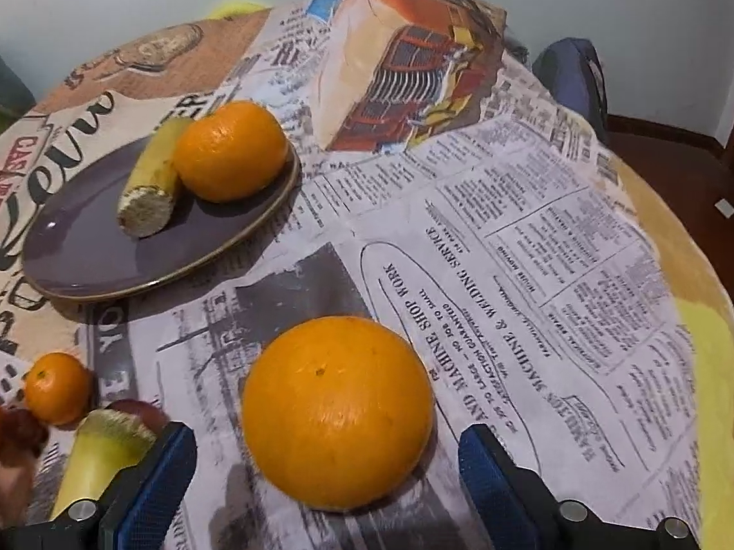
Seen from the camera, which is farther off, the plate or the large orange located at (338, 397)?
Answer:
plate
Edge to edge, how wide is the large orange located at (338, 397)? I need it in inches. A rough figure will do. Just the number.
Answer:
2
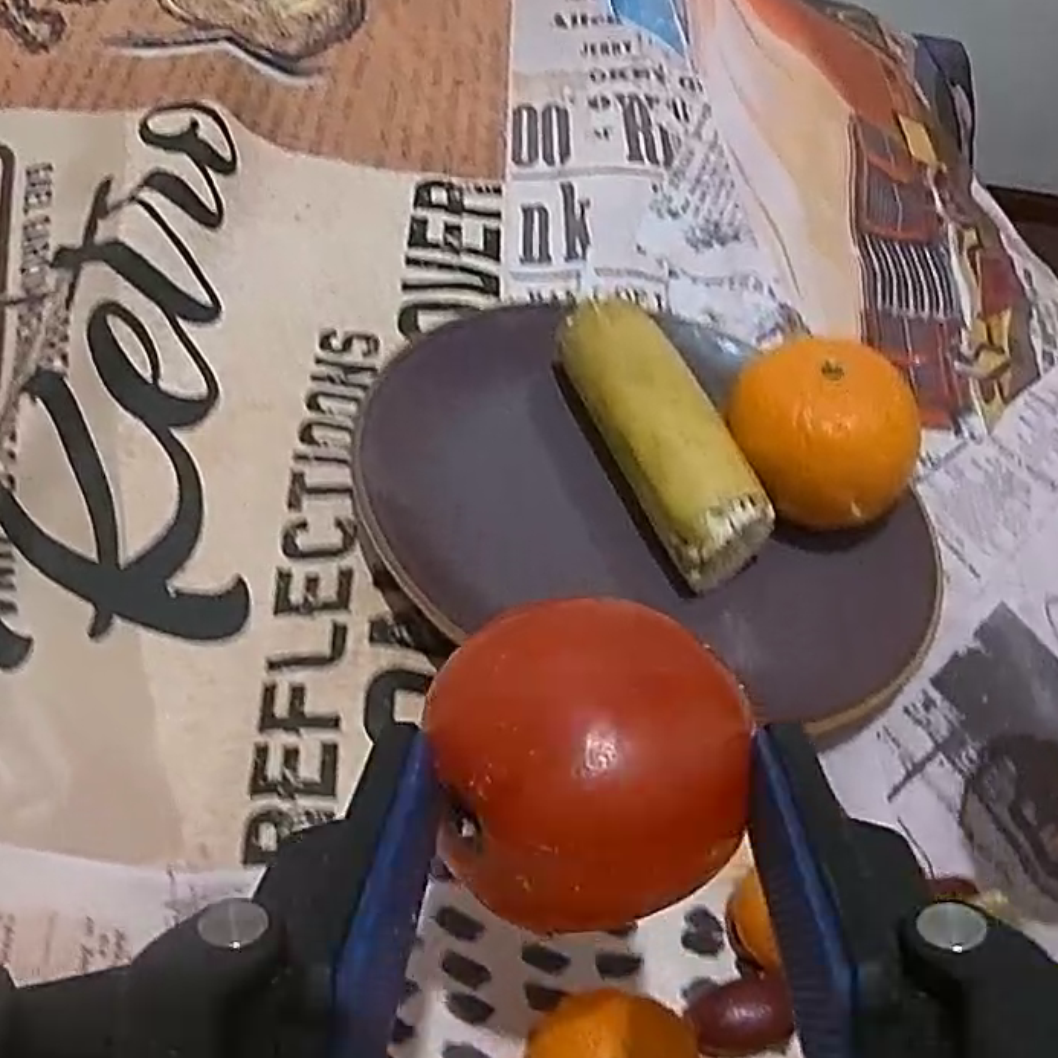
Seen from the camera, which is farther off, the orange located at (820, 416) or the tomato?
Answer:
orange
